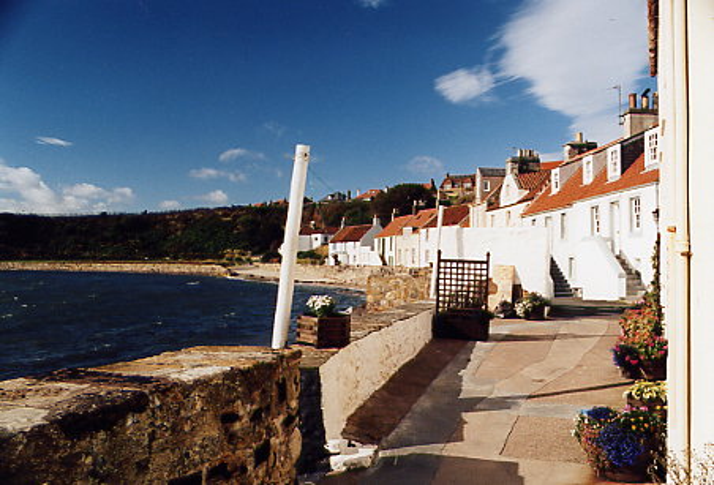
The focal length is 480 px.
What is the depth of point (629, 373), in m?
7.619
